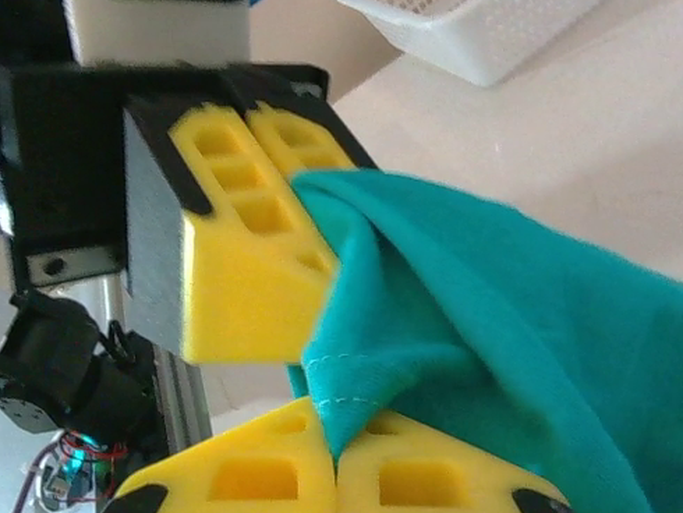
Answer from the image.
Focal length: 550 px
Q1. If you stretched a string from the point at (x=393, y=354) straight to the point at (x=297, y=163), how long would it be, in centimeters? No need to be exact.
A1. I'd say 5 cm.

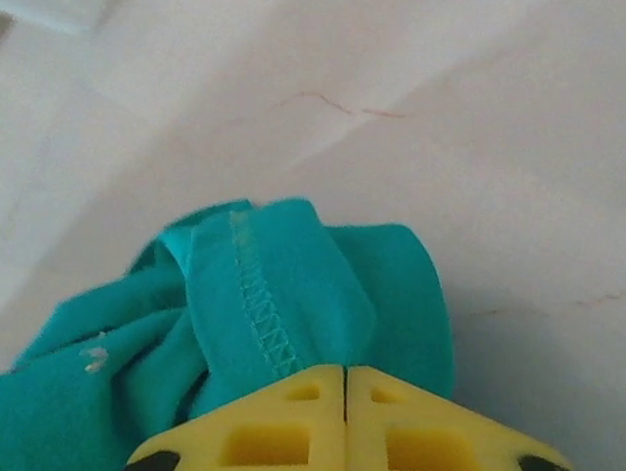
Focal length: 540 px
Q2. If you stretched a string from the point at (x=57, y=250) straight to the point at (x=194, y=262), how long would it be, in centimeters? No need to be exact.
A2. I'd say 30 cm.

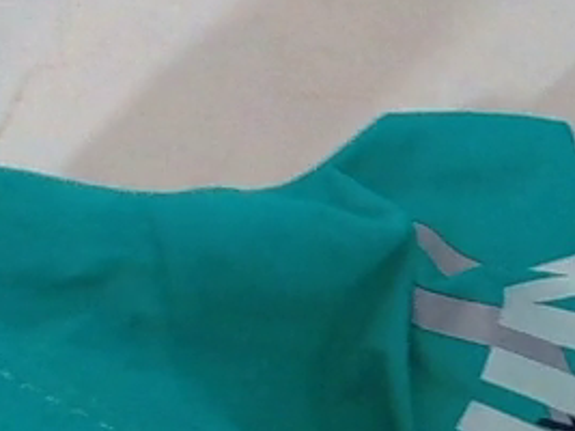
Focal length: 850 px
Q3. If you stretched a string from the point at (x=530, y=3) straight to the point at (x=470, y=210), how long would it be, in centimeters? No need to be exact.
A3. I'd say 11 cm.

